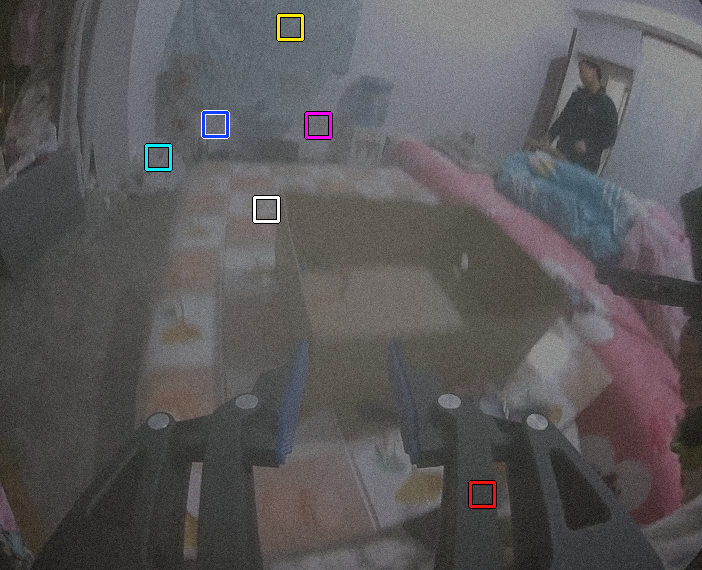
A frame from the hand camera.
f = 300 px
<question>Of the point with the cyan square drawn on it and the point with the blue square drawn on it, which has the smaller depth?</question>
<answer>The point with the cyan square drawn on it</answer>
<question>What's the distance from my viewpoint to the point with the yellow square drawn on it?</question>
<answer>4.7 ft</answer>
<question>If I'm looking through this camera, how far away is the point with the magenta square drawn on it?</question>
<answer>6.7 ft</answer>
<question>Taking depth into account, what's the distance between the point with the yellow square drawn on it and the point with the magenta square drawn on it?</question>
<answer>2.7 ft</answer>
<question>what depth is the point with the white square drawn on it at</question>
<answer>1.7 ft</answer>
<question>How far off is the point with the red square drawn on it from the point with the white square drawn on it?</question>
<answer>1.7 ft</answer>
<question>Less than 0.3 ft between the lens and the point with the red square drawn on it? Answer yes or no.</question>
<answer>Yes</answer>
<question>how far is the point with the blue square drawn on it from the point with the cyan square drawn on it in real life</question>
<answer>1.8 ft</answer>
